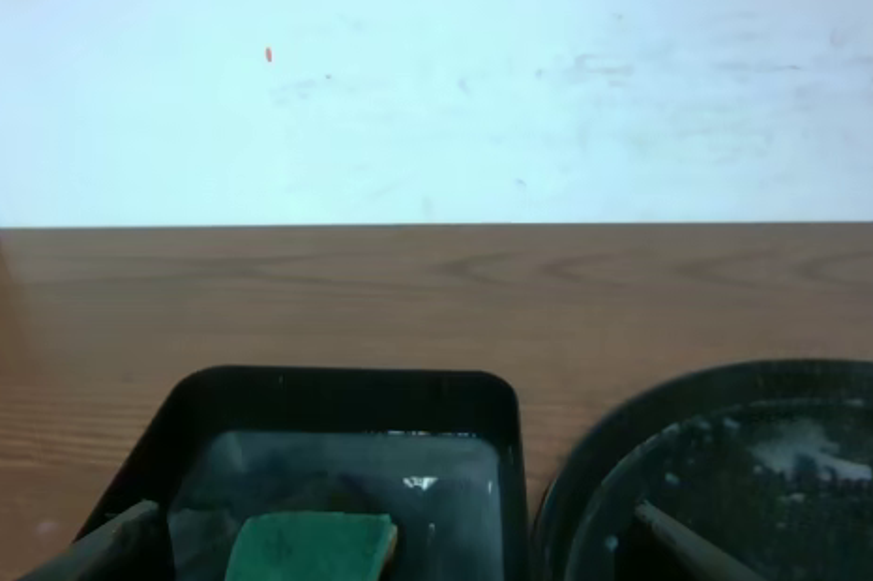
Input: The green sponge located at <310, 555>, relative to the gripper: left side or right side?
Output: Measured against the claw, the green sponge located at <310, 555> lies left.
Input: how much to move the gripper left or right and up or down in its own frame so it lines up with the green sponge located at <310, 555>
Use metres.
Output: In the tool frame, pointing the fingers straight at the green sponge located at <310, 555> calls for a shift of 0.035 m to the left and 0.124 m down.
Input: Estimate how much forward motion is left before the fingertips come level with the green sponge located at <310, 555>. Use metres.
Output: In the gripper's forward direction, the gap from the tips to the green sponge located at <310, 555> measures 0.112 m.
